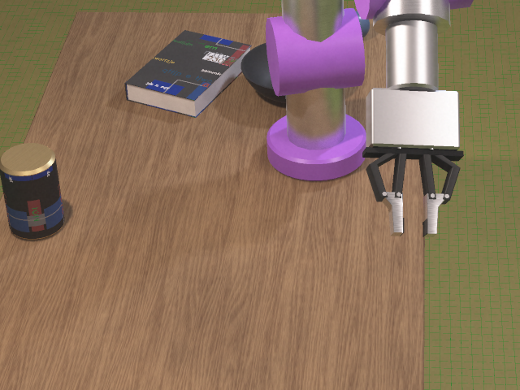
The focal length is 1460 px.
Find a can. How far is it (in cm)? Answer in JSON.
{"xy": [32, 191], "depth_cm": 187.8}
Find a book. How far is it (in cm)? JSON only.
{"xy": [188, 74], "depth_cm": 220.0}
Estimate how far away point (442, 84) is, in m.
3.532
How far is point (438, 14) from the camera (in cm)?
152.1
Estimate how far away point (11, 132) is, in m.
3.439
